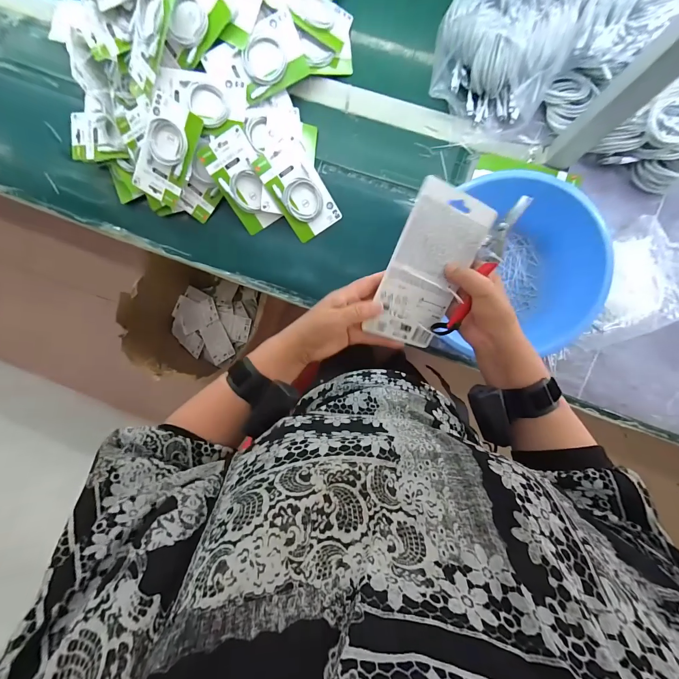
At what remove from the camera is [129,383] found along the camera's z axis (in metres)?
2.157

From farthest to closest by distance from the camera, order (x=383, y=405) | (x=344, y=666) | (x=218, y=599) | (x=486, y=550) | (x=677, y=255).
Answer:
(x=677, y=255) → (x=383, y=405) → (x=486, y=550) → (x=218, y=599) → (x=344, y=666)

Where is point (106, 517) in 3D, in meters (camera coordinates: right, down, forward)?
(-0.179, 0.137, 0.245)

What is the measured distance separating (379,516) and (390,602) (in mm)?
50

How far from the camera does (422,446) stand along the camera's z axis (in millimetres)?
256

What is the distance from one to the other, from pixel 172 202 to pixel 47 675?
74.4cm

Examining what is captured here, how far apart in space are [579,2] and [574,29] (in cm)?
3.9

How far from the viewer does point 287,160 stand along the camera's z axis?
637 millimetres

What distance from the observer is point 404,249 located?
357 mm

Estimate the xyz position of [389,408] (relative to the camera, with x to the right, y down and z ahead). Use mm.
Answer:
(55, 76, 351)

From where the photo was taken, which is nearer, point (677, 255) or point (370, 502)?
point (370, 502)

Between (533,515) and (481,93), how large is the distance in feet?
2.395

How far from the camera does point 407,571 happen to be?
18.5 centimetres

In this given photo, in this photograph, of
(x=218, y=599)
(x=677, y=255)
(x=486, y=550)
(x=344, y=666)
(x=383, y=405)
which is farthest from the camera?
(x=677, y=255)

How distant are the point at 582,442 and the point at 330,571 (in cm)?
32.6

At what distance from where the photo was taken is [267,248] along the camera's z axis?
2.342 feet

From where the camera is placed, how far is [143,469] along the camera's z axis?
0.310 metres

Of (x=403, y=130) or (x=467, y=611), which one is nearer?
(x=467, y=611)

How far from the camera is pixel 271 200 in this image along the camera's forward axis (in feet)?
2.172

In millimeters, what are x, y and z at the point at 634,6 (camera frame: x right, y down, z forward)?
(465, -526, 502)

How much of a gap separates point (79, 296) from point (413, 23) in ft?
7.483

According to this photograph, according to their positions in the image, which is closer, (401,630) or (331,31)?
(401,630)

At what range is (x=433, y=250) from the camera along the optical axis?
36.5 centimetres
